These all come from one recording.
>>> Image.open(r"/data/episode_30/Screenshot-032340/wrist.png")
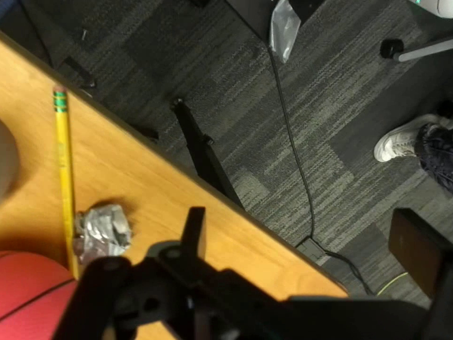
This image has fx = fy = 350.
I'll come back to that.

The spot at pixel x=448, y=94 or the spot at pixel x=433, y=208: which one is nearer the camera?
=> Looks like the spot at pixel x=448, y=94.
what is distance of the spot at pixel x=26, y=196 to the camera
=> It's about 0.26 m away.
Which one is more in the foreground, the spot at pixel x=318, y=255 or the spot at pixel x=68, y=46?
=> The spot at pixel x=68, y=46, it seems.
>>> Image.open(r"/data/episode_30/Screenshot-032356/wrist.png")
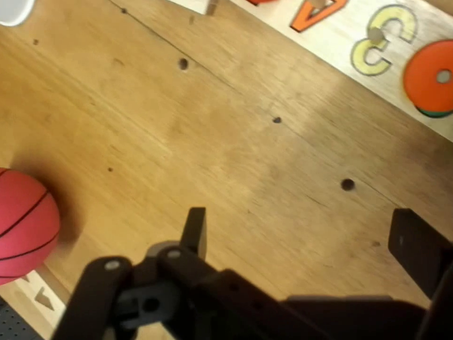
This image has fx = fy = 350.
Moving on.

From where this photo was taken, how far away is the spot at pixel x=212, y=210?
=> Estimated at 0.30 m.
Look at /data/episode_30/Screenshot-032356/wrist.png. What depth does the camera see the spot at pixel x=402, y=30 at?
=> The spot at pixel x=402, y=30 sits about 0.20 m away.
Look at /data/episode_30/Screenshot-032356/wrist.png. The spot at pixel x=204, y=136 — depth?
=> Estimated at 0.29 m.
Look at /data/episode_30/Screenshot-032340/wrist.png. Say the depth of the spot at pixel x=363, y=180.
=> 1.51 m.
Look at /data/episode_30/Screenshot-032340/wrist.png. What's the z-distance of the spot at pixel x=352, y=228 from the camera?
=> Approximately 1.62 m.
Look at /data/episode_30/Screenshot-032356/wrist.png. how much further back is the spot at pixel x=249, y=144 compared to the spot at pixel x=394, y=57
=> by 0.06 m
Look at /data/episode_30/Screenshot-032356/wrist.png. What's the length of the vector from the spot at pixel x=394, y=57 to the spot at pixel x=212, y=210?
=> That's roughly 0.18 m.
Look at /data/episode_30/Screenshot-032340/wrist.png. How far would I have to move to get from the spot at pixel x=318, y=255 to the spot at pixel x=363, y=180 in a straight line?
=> It comes to 0.42 m.
